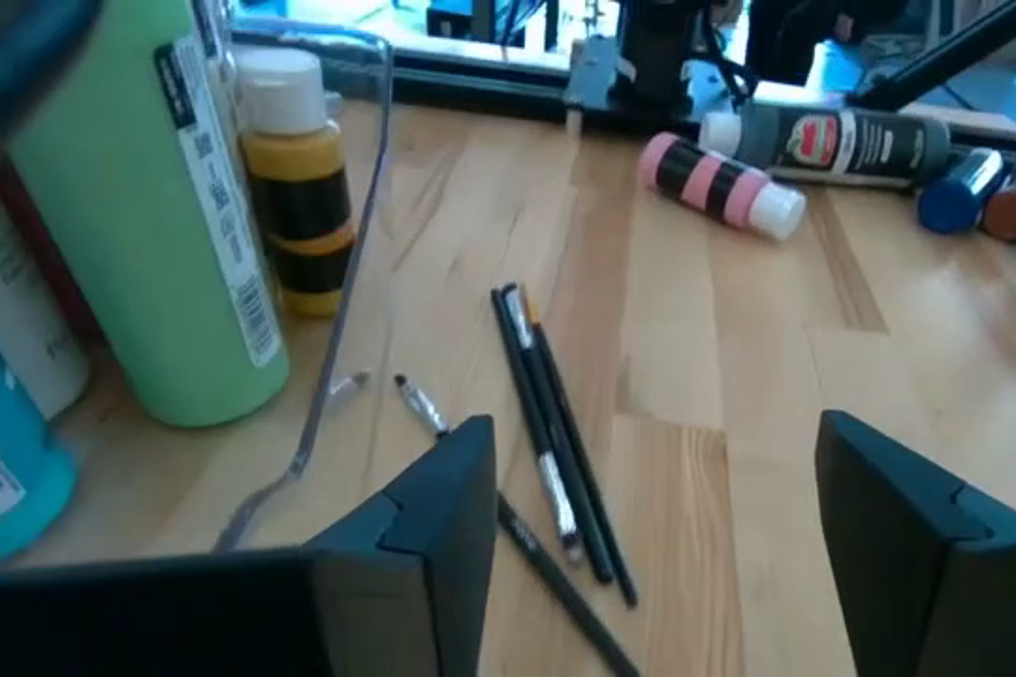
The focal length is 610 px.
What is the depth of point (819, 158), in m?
0.403
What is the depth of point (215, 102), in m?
0.177
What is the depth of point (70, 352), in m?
0.205
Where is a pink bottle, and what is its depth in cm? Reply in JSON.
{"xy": [704, 179], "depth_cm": 35.9}
